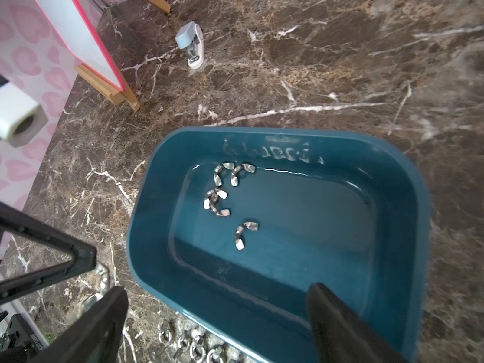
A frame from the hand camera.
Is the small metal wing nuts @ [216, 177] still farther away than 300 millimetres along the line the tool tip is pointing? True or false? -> false
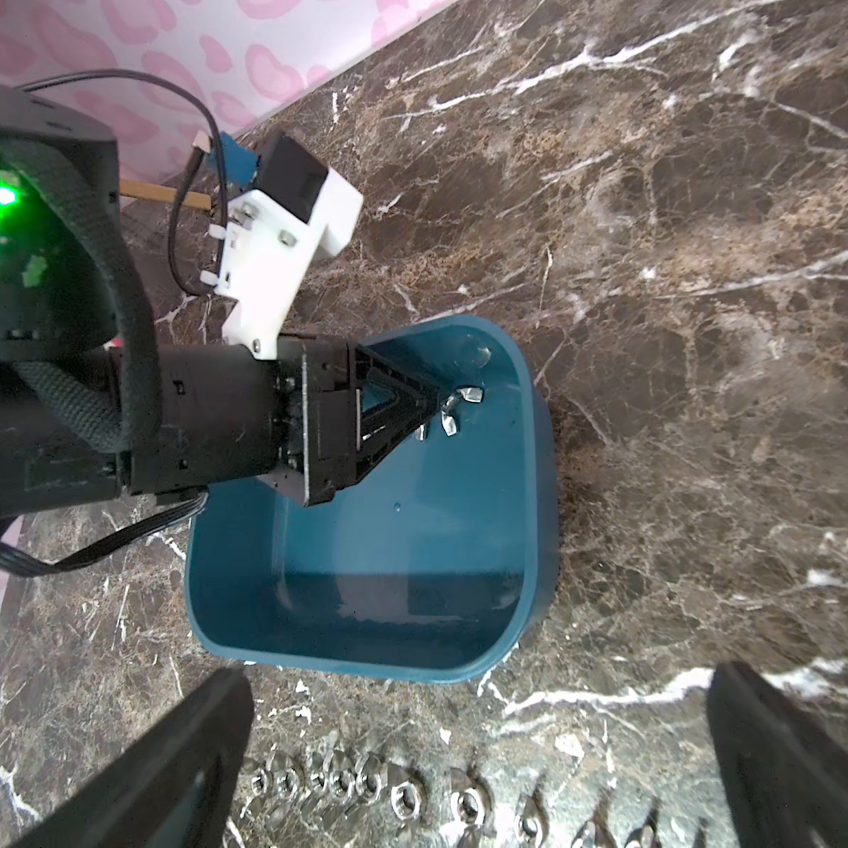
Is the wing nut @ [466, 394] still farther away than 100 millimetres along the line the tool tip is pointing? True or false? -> true
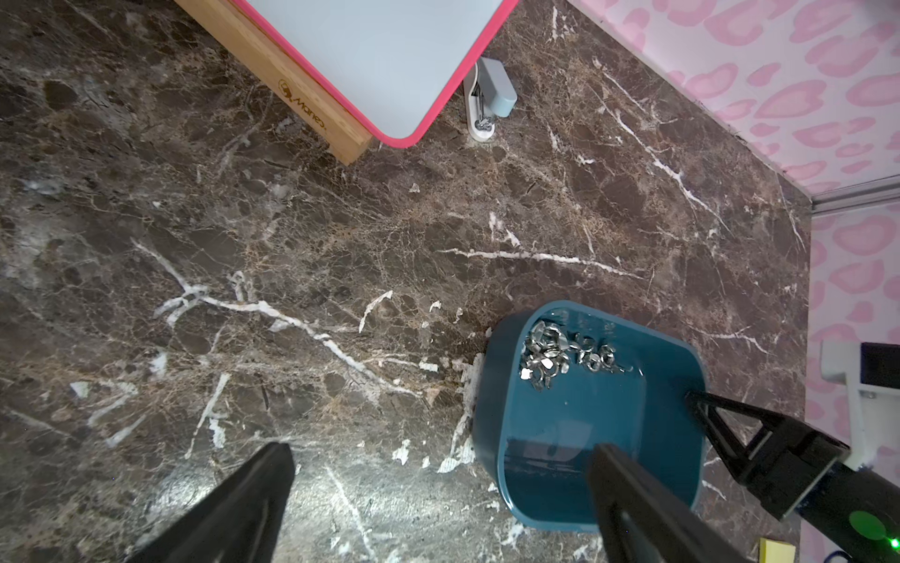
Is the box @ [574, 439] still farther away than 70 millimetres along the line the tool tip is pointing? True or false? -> true
